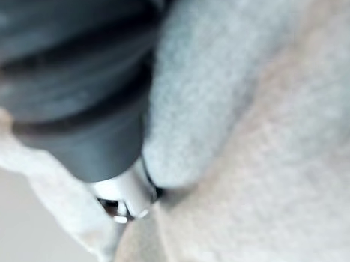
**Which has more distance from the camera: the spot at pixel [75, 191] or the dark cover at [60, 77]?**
spot at pixel [75, 191]

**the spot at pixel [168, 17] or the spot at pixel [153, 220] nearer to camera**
spot at pixel [168, 17]

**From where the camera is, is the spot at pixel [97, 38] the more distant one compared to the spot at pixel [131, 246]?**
No.

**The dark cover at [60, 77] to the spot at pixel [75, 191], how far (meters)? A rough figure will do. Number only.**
0.05

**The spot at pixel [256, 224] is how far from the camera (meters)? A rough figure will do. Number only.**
0.07

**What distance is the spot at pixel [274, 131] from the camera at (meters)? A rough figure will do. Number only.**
0.07

